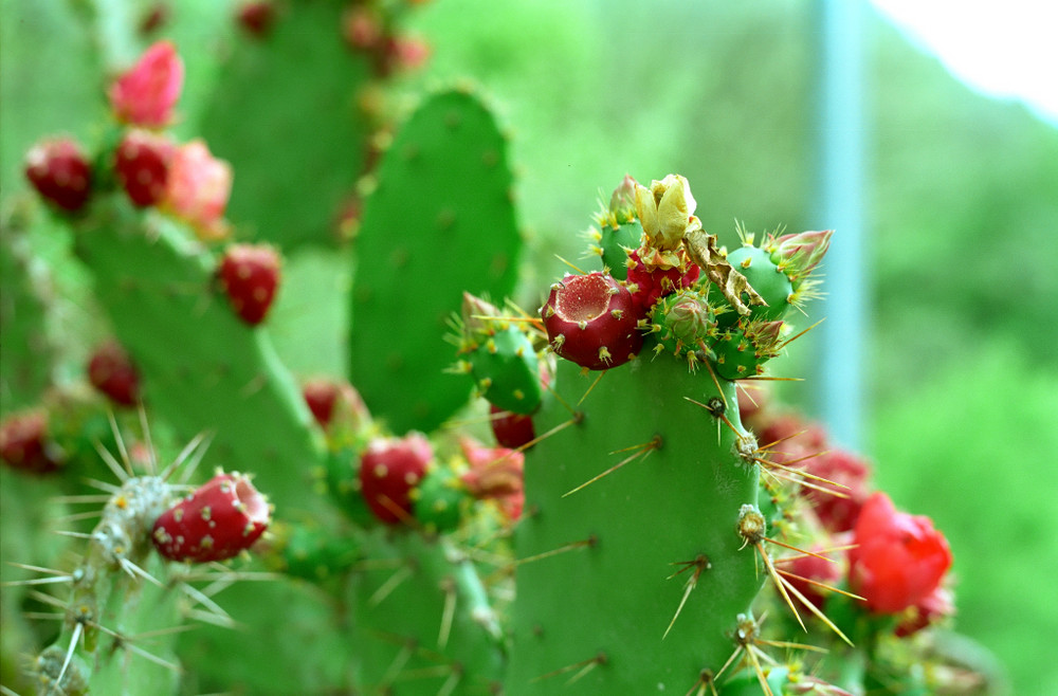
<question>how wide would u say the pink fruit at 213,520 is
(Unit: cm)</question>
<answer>about 2.7 centimetres</answer>
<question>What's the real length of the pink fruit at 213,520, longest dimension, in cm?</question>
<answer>about 4.3 centimetres</answer>
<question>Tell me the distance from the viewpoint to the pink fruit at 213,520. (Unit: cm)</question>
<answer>about 47.1 centimetres</answer>
